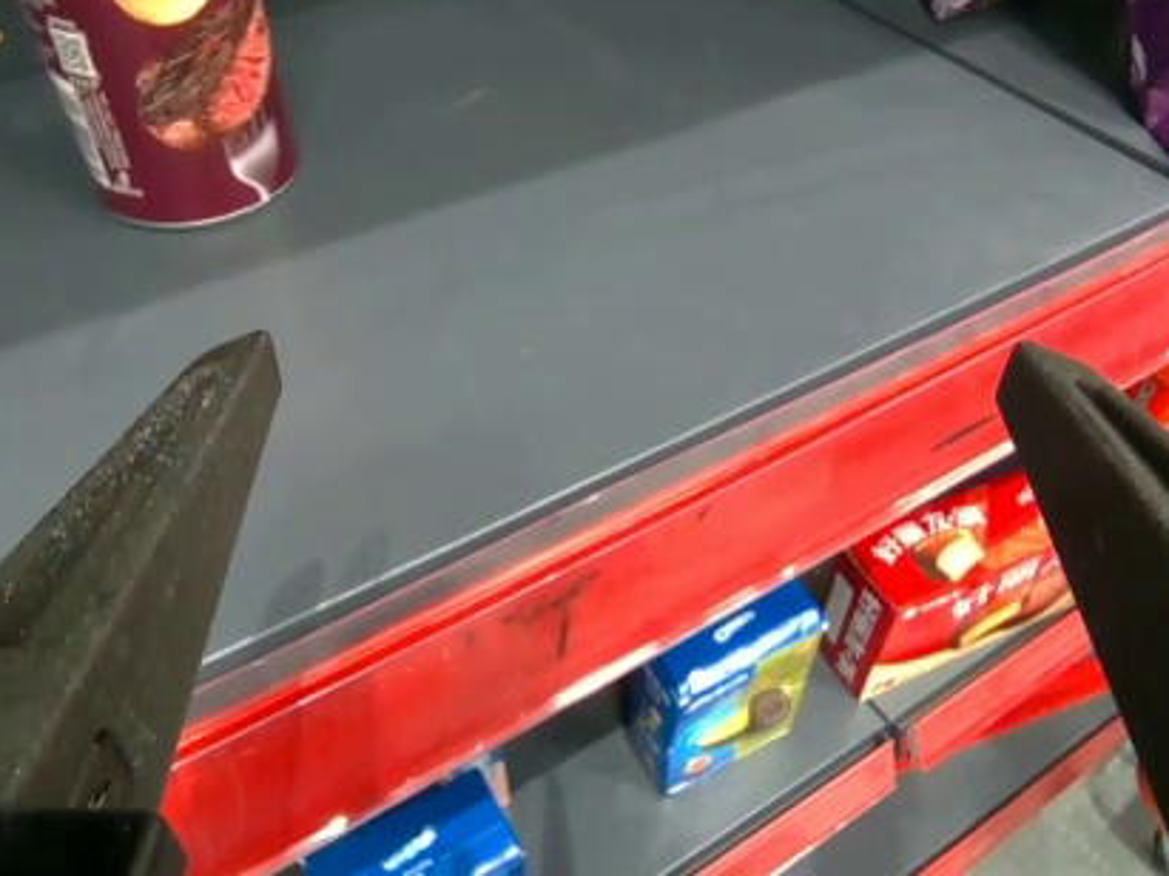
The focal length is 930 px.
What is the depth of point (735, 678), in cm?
50.0
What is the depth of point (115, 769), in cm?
8.1
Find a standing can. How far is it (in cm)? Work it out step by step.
Position in the image: (143, 41)
Opposite edges: (49, 73), (267, 20)
Span in pixels = √((267 − 49)² + (73 − 20)²) = 224 px
Physical span ≈ 5.9 cm
Depth = focal length × physical span / span in pixels = 930 × 5.9 / 224 = 24.5 cm
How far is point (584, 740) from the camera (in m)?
0.57
